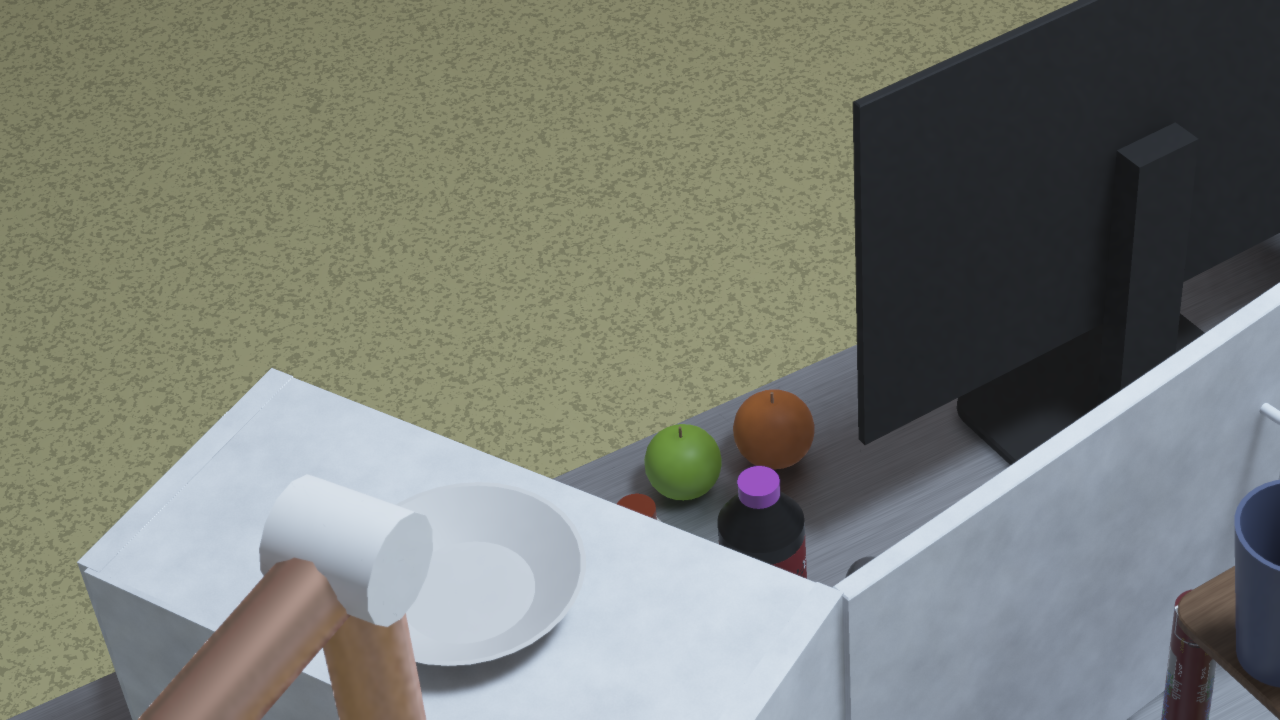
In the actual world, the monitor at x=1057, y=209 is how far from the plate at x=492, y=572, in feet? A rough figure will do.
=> 2
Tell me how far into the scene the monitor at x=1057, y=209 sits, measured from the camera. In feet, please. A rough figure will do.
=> 6
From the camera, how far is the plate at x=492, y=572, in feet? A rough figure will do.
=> 5
